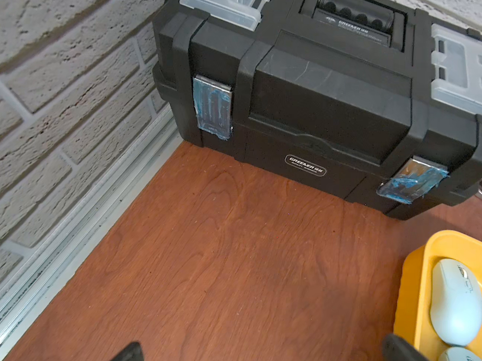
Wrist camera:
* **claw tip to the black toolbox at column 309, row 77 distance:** 237 mm.
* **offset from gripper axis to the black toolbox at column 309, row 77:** 41 mm to the right and 79 mm up.
